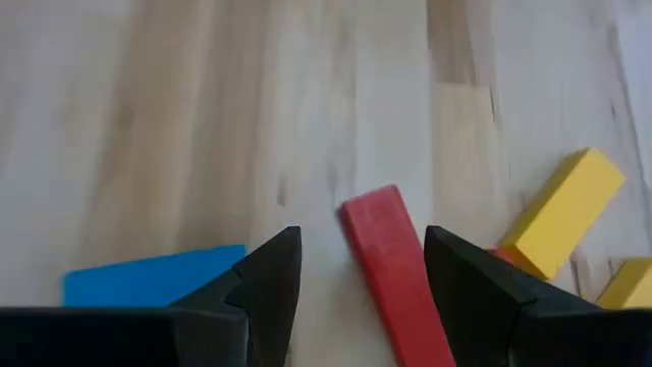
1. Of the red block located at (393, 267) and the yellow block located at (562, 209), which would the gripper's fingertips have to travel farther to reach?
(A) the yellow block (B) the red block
(A)
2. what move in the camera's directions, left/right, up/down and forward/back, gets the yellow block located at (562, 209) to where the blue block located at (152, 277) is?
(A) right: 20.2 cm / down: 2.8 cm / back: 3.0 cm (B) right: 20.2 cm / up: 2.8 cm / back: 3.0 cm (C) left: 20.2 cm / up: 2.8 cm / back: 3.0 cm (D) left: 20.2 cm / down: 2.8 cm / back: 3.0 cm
(D)
